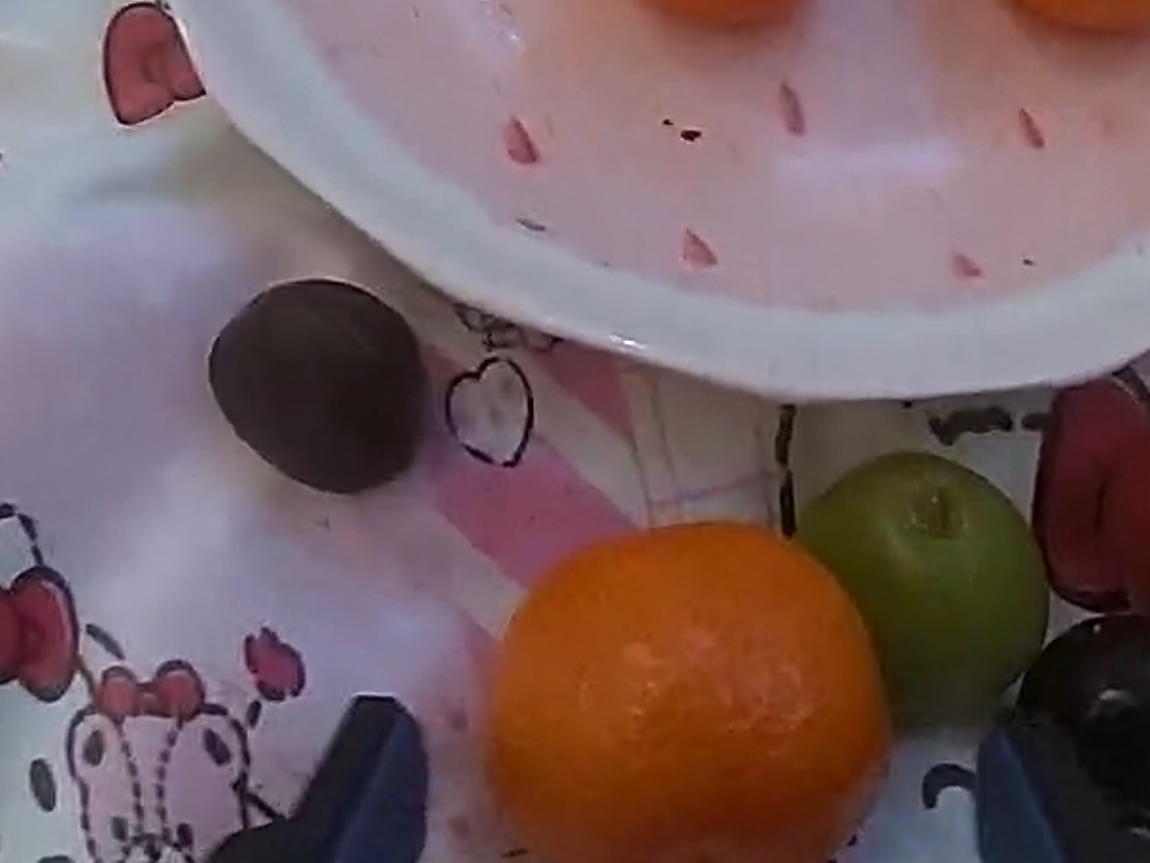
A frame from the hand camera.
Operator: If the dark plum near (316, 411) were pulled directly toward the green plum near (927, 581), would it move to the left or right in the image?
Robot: Right.
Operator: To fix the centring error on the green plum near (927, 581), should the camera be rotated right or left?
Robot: Right.
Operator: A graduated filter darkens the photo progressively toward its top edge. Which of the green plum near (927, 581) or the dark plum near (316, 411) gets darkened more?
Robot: The dark plum.
